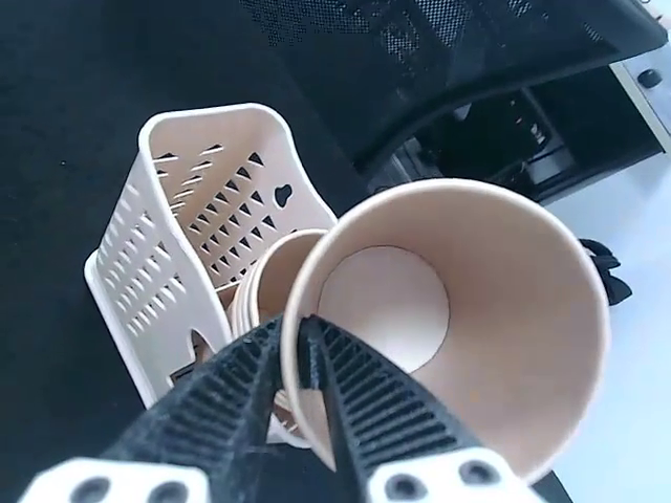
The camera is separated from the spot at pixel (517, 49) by 48.6 centimetres.
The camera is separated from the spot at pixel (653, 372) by 64.2 centimetres.
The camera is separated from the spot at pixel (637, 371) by 65.4 centimetres.
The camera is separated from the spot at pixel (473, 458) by 7.7 centimetres.
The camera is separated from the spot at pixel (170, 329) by 23.6 centimetres.
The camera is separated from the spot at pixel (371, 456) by 8.3 centimetres.
